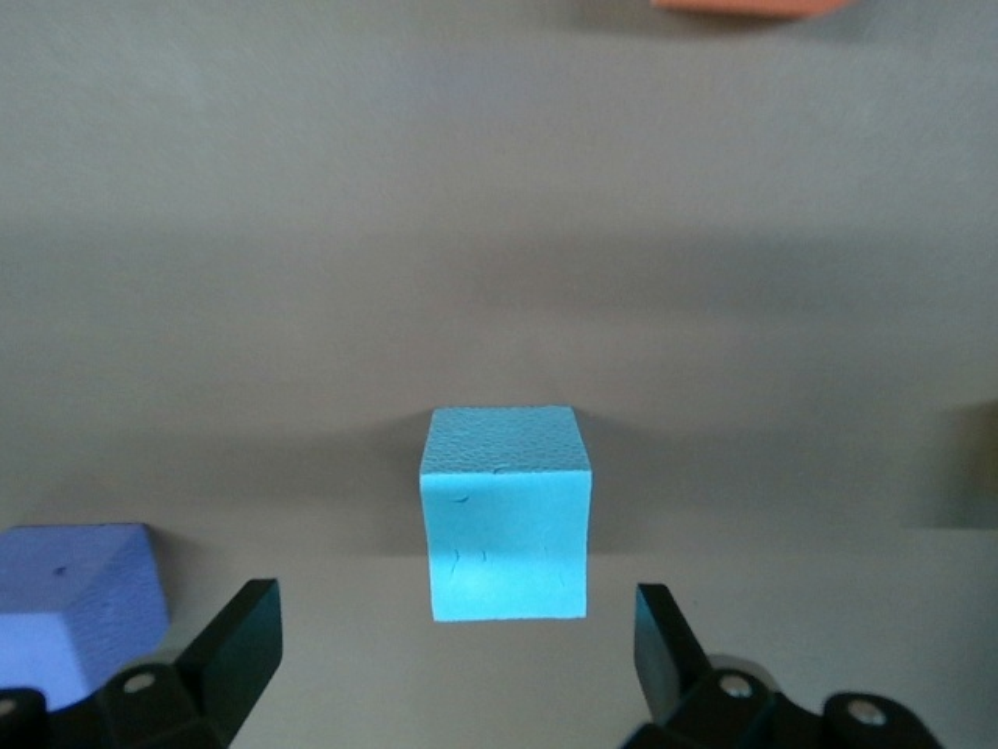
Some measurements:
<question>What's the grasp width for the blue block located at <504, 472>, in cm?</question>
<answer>Something like 5.7 centimeters.</answer>
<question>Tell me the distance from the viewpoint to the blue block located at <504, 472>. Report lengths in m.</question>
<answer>It's about 0.207 meters away.</answer>
